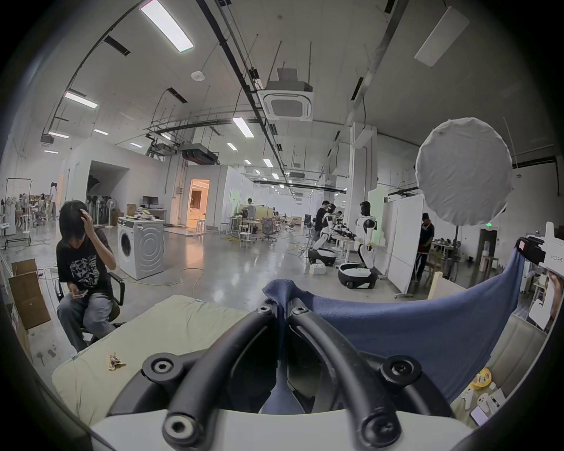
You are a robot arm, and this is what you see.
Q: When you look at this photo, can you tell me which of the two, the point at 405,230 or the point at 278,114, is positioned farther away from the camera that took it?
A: the point at 278,114
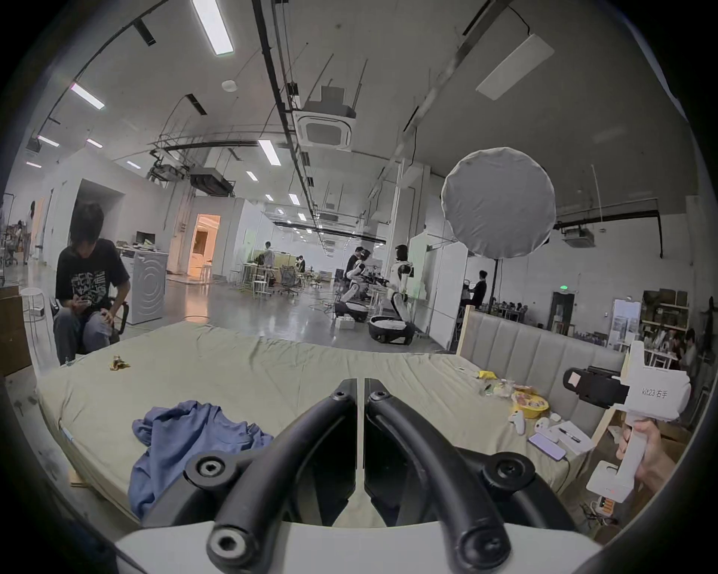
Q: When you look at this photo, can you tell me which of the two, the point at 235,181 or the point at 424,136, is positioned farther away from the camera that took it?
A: the point at 235,181
